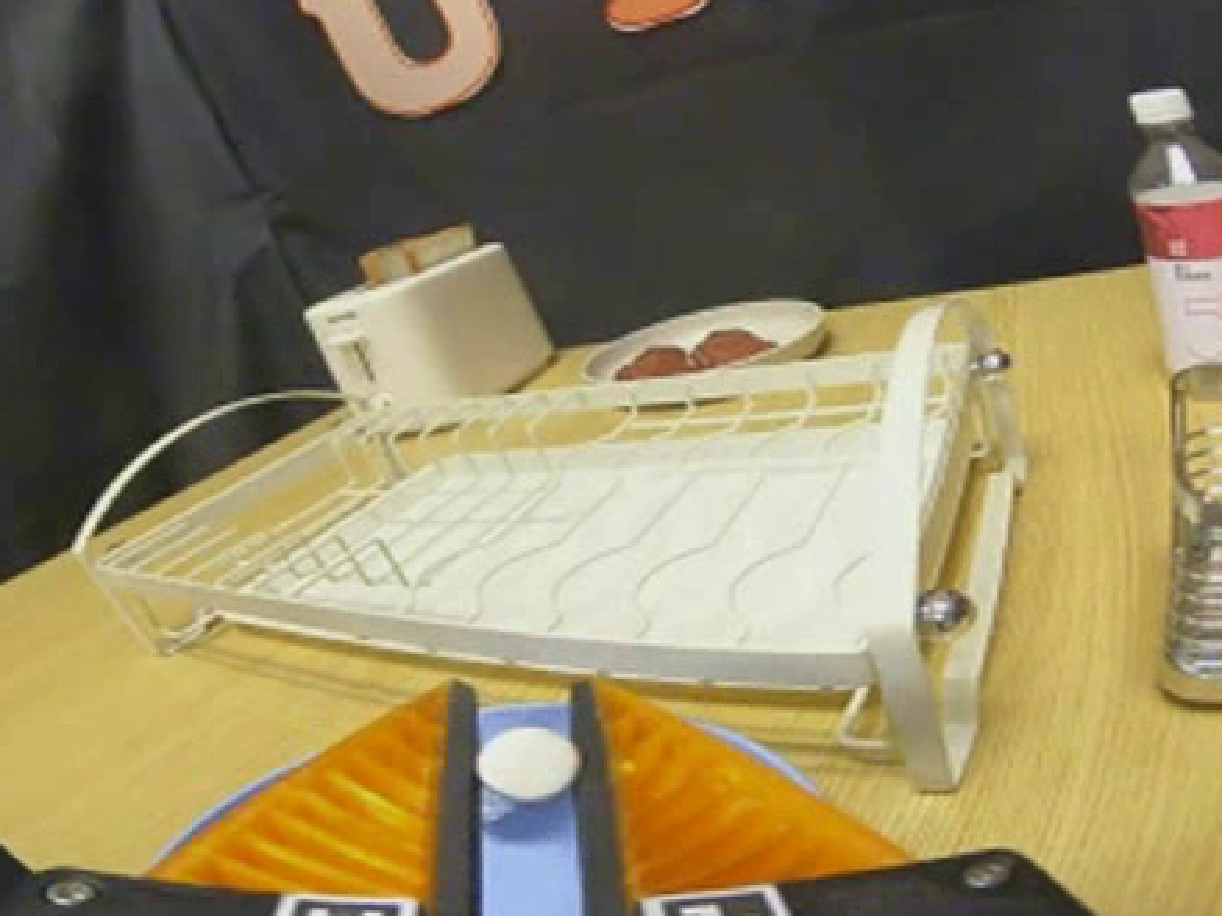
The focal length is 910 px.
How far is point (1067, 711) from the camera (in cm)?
22.3
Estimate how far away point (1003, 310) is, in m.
0.576
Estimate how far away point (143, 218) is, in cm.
113.2
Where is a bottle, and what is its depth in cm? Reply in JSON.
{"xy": [1198, 232], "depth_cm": 33.2}
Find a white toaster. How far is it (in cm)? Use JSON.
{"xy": [424, 321], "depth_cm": 73.6}
